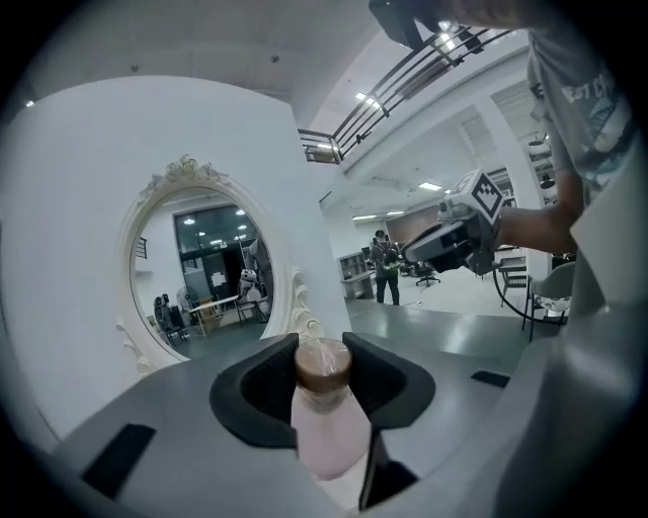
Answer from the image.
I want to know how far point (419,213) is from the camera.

447.5 cm

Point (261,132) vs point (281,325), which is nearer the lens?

Point (281,325)

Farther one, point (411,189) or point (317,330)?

Point (411,189)

